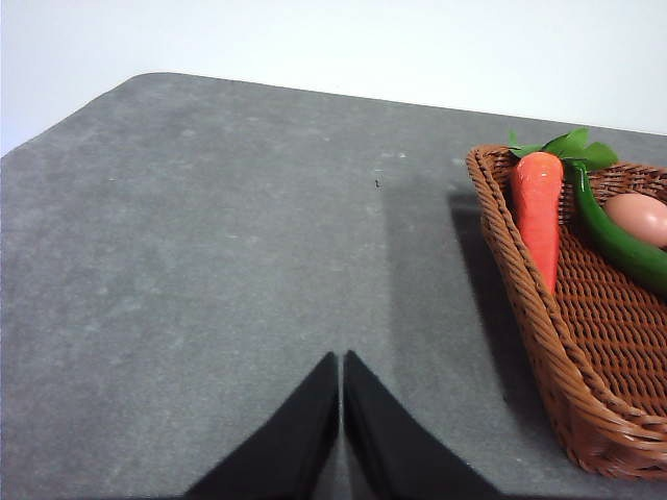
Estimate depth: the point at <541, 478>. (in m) Around 0.233 metres.
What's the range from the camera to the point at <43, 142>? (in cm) Maybe 46.9 centimetres.
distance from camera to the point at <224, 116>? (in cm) Maybe 58.3 centimetres.
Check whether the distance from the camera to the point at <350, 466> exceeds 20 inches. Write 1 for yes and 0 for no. 0
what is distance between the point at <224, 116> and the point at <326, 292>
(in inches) 13.6 inches or so.
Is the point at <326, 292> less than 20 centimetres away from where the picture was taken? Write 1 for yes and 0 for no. 0
